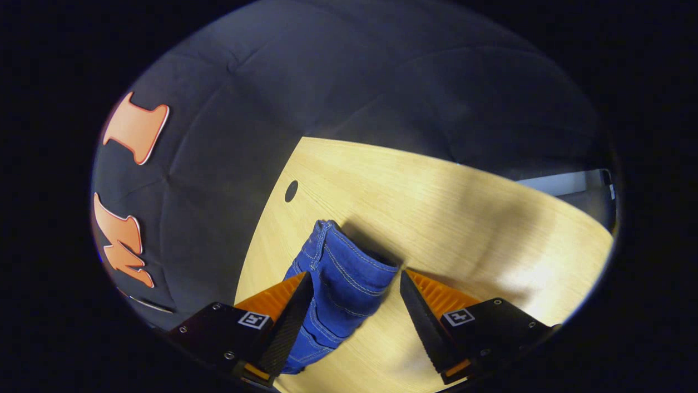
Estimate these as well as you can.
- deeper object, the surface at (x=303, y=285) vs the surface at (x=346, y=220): the surface at (x=346, y=220)
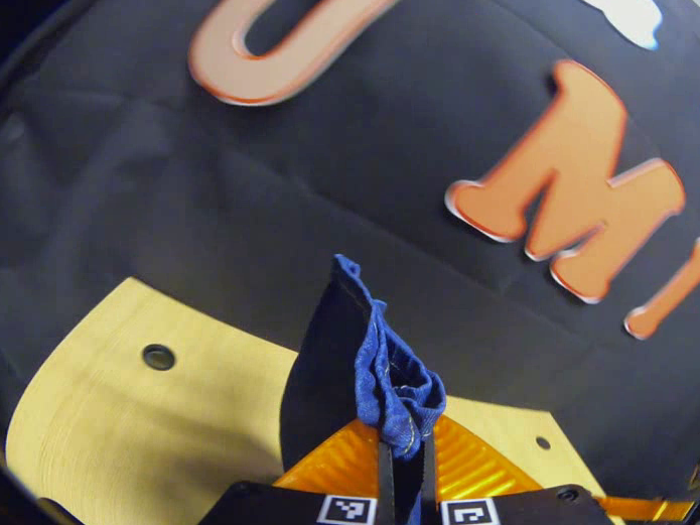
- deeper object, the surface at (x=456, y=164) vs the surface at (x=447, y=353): the surface at (x=447, y=353)
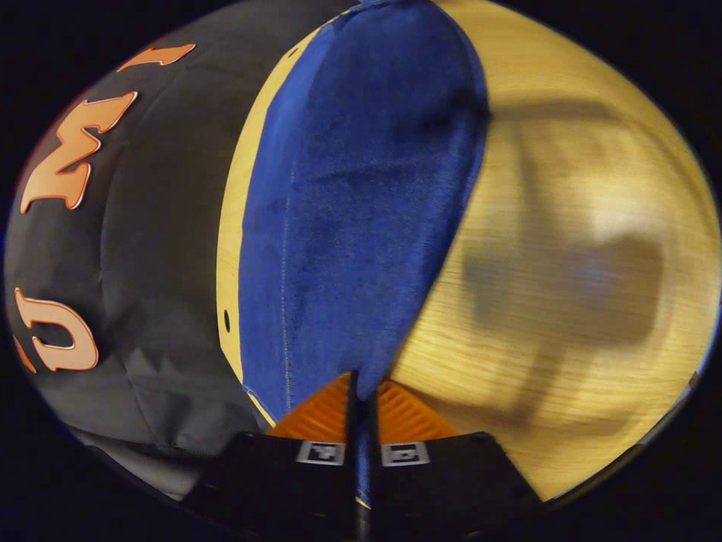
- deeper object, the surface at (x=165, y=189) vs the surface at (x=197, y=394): the surface at (x=197, y=394)
